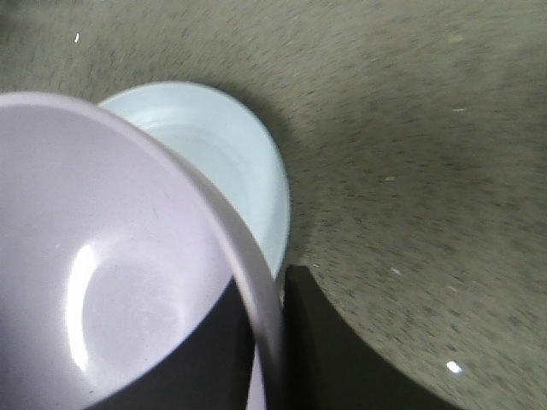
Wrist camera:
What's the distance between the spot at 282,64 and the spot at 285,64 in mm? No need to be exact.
The distance is about 3 mm.
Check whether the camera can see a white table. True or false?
False
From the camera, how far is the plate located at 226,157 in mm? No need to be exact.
Estimated at 321 mm.
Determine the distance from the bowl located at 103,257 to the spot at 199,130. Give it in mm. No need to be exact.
Around 193 mm, point to point.
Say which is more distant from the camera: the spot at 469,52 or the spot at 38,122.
The spot at 469,52, by depth.
